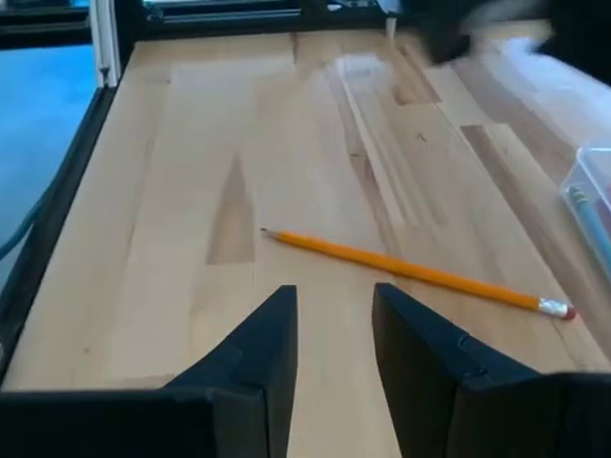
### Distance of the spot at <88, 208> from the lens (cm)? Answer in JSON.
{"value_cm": 30}

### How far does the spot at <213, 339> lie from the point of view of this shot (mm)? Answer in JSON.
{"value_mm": 228}

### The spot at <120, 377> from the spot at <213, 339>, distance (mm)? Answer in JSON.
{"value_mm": 51}

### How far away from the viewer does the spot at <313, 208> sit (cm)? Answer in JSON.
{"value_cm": 30}

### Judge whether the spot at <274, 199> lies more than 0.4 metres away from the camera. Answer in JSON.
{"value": false}

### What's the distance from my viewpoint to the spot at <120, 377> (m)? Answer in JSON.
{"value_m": 0.21}

